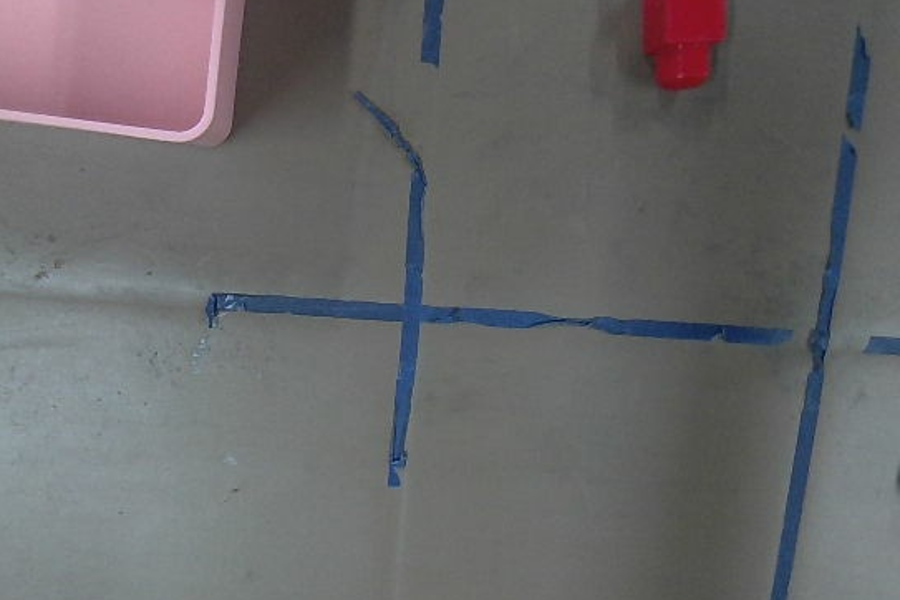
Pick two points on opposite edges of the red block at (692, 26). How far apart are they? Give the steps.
Actual size ≈ 4.1 cm
Endpoints: (643, 26), (728, 26)
Apparent size = 728 - 643 = 85 px
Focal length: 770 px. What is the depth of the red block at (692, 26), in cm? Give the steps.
Distance = focal length * actual size / apparent size = 770 * 4.1 / 85 = 37.1 cm
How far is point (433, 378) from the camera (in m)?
0.442
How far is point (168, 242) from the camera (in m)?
0.427
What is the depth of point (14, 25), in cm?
40.5
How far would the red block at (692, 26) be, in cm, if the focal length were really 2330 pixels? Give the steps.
Distance = focal length * actual size / apparent size = 2330 * 4.1 / 85 = 112.4 cm
